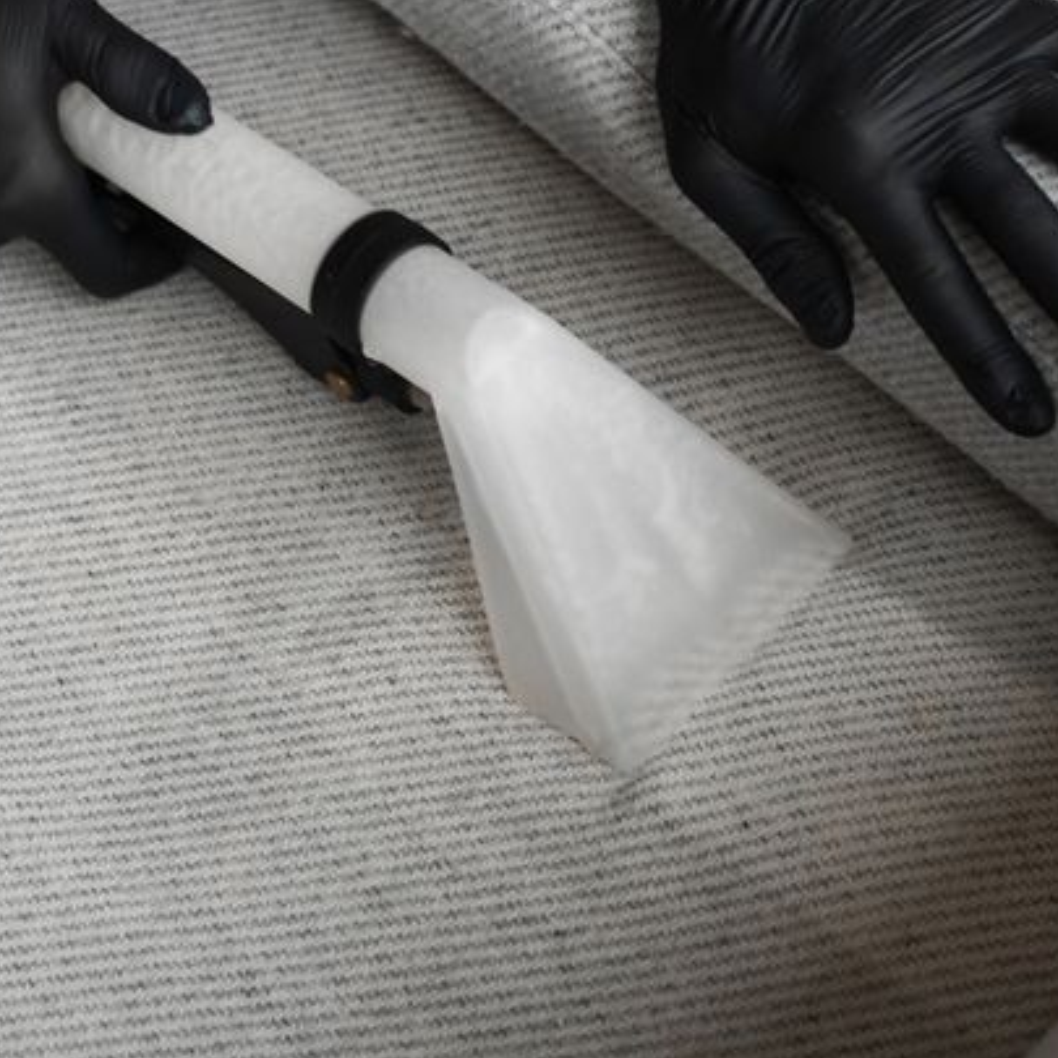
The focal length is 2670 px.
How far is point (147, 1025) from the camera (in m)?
0.689
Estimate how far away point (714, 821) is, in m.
0.698
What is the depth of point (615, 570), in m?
0.724
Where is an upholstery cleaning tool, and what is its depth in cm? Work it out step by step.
Pixel: (515, 429)
Endpoints: (77, 84), (743, 657)
Size in the image = √((743 - 77)² + (657 - 84)²) = 879 px
Physical size ≈ 23.9 cm
Depth = focal length · physical size / size in the image = 2670 · 23.9 / 879 = 72.6 cm
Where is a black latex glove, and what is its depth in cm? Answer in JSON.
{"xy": [913, 121], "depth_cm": 69.9}
